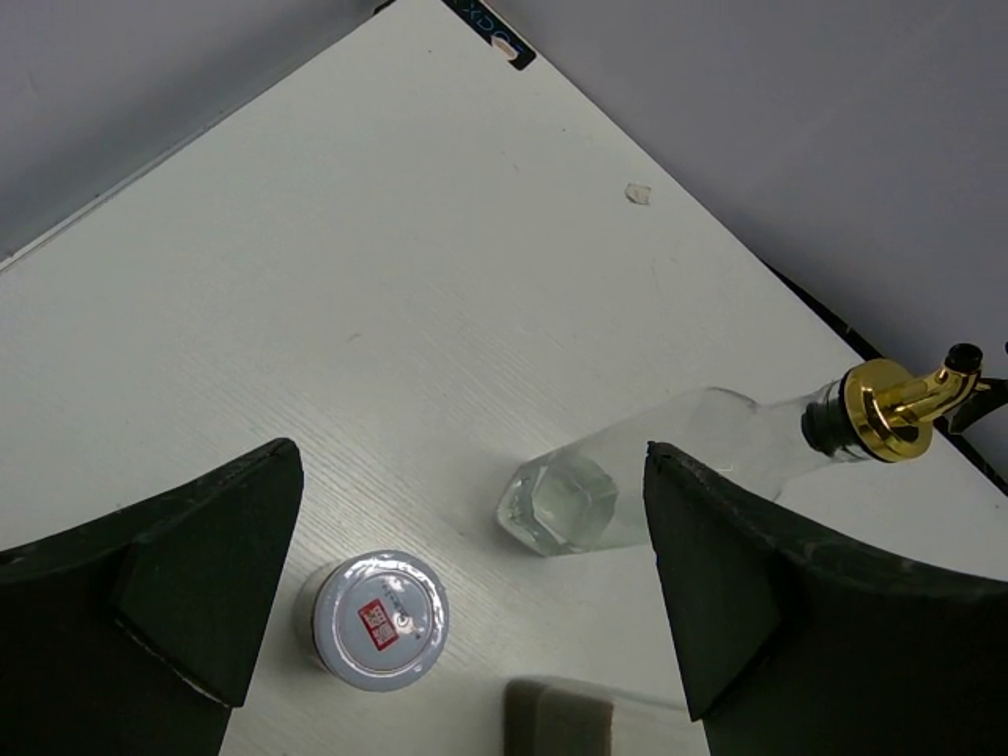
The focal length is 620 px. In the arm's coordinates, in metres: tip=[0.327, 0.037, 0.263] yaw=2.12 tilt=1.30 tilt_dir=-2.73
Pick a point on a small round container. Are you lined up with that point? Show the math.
Small round container: at (369, 613)
Where the gripper would land, going straight down: (299, 558)
Offset right in the picture ≈ 0.019 m
Offset up in the picture ≈ -0.032 m
Picture right, in the arm's axes = (cos(yaw), sin(yaw)) = (cos(2.12), sin(2.12)) = (-0.522, 0.853)
Picture up, in the arm's axes = (-sin(yaw), cos(yaw)) = (-0.853, -0.522)
Move = offset right × picture right + offset up × picture up = 0.019 × (-0.522, 0.853) + (-0.032) × (-0.853, -0.522) = (0.017, 0.033) m
New position = tip + move = (0.327, 0.037) + (0.017, 0.033) = (0.344, 0.070) m
Distance to move = √(0.017² + 0.033²) = 0.037 m
Lined up (within 0.02 m)? 0.037 ≥ 0.02, so no
